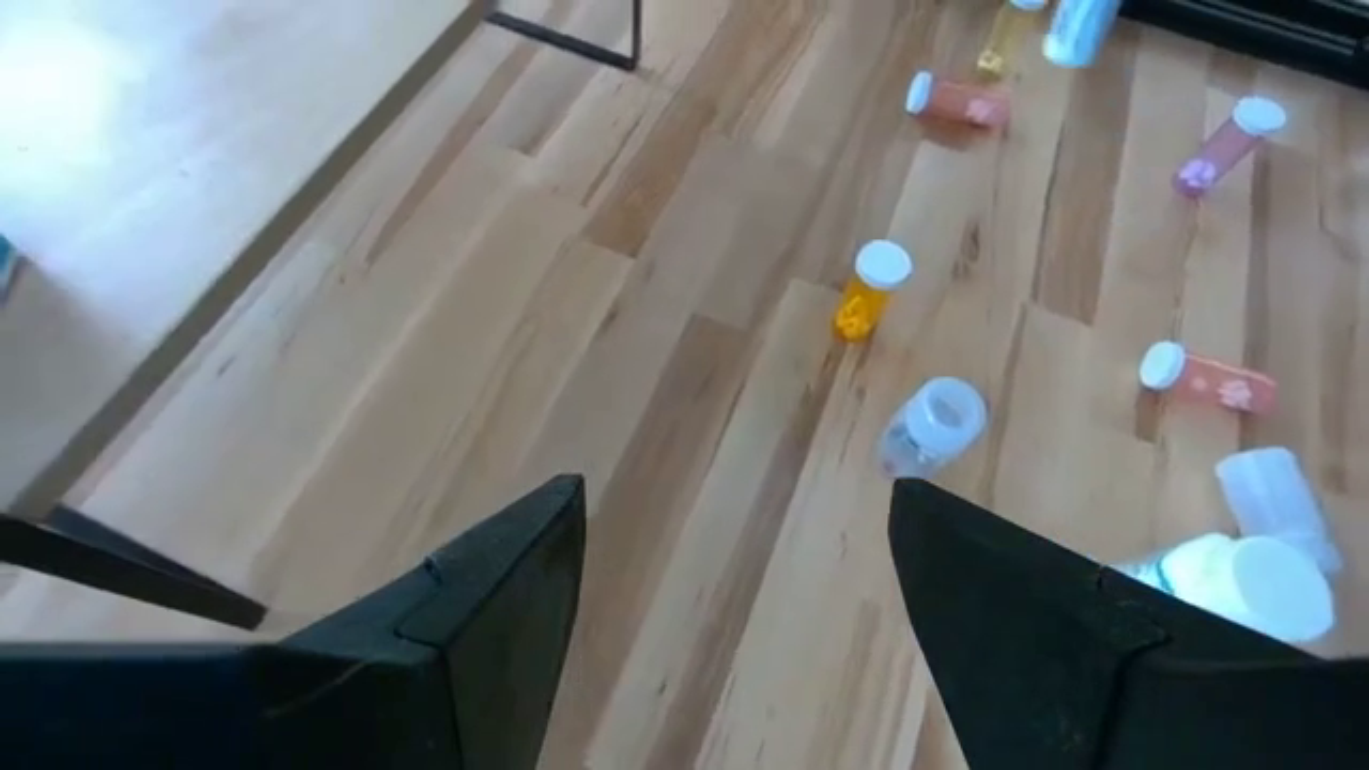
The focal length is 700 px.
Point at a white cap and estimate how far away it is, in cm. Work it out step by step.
Pixel: (882, 257)
Opposite edges: (864, 245), (901, 283)
Apparent size = √((901 − 864)² + (283 − 245)²) = 53 px
Actual size ≈ 2.7 cm
Distance = focal length × actual size / apparent size = 700 × 2.7 / 53 = 35.7 cm
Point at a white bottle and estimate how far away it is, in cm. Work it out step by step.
Pixel: (933, 428)
Opposite edges: (904, 404), (957, 457)
Apparent size = √((957 − 904)² + (457 − 404)²) = 75 px
Actual size ≈ 3.3 cm
Distance = focal length × actual size / apparent size = 700 × 3.3 / 75 = 30.8 cm
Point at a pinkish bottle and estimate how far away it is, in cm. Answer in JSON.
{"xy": [1256, 118], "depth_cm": 41.2}
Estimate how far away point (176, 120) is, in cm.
24.1
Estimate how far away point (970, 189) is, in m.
0.45
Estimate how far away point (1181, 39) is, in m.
0.54
